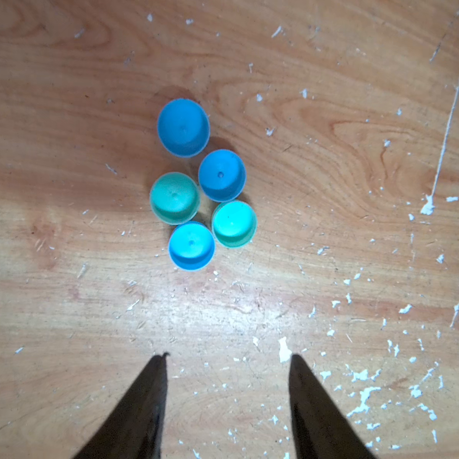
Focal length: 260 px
For my lab report, what is the width of the blue cap at pixel (183, 125)? 2.7 cm
How far off is the blue cap at pixel (183, 125) from whoever took this picture? 13.2 cm
